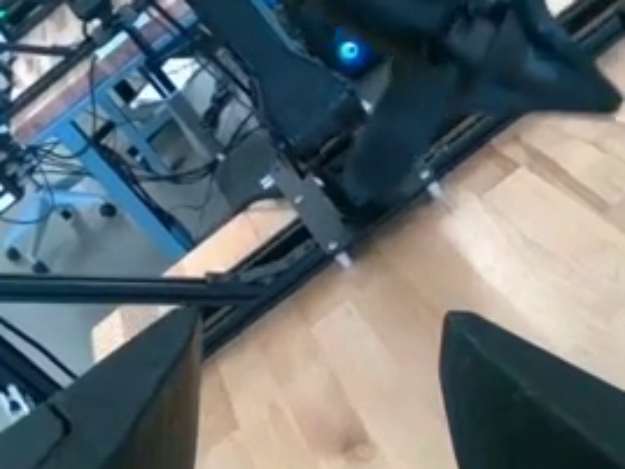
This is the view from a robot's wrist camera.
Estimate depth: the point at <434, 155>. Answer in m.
0.73 m

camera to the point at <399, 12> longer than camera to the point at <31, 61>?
No

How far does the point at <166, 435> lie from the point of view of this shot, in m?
0.08 m

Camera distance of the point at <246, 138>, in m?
2.69 m

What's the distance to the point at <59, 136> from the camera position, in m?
1.91 m

